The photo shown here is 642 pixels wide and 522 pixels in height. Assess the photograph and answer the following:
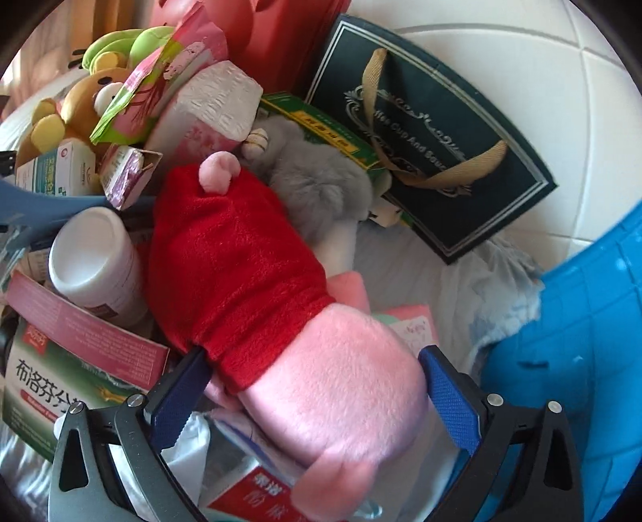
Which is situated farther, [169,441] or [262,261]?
[262,261]

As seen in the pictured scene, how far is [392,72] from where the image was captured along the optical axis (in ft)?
0.555

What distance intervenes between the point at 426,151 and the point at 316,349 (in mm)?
221

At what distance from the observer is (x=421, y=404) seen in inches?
3.51

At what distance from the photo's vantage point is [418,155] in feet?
0.713

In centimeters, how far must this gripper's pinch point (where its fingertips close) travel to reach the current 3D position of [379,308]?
10.6

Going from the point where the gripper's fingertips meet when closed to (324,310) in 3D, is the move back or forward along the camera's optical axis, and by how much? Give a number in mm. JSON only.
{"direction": "back", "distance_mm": 30}

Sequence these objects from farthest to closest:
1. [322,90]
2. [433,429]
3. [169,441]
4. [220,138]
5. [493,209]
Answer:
1. [322,90]
2. [493,209]
3. [433,429]
4. [220,138]
5. [169,441]

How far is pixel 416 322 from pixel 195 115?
199 mm

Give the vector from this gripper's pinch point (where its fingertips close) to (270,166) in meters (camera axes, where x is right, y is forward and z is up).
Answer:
(-0.029, 0.012, 0.103)

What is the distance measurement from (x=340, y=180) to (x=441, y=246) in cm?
18.4

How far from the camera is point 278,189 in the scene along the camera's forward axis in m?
0.145

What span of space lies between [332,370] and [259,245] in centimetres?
5.7

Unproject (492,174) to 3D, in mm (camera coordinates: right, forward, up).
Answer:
(168, 177, 95)

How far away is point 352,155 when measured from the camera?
0.703 feet

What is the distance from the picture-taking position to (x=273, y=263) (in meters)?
0.098

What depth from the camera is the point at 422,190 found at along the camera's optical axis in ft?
0.787

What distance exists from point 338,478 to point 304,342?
0.060m

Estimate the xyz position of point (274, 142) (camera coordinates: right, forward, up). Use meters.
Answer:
(-0.026, 0.139, 0.083)

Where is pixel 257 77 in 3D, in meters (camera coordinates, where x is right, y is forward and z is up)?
(-0.067, 0.216, 0.229)

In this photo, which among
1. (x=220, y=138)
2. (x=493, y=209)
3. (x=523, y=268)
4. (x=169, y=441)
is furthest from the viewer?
(x=523, y=268)

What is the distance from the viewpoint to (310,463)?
85 millimetres

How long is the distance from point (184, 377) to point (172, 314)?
3.1 centimetres

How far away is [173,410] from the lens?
0.068 meters

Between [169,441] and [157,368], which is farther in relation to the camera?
[157,368]

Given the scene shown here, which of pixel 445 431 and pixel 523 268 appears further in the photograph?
pixel 523 268

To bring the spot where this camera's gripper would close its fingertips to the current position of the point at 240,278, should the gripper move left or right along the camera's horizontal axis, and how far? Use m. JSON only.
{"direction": "left", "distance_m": 0.030}
